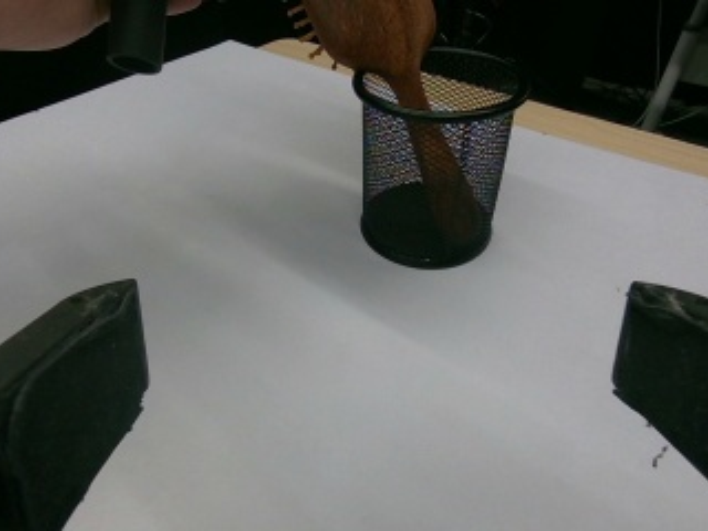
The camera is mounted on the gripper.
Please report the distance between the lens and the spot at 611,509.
Approximately 186 mm.
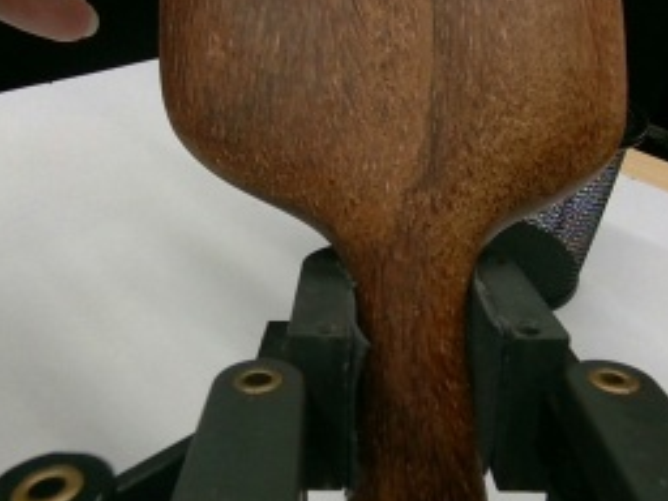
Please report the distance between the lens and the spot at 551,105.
Approximately 75 mm.
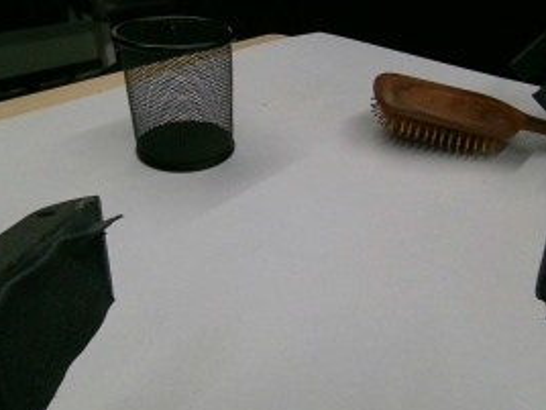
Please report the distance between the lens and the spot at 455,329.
Approximately 232 mm.
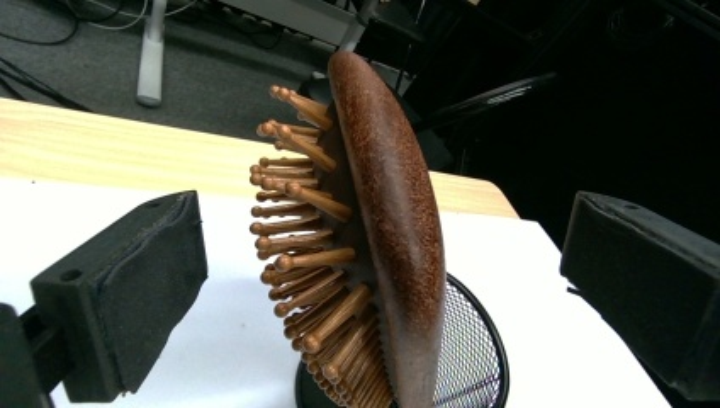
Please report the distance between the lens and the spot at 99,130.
Approximately 301 mm.
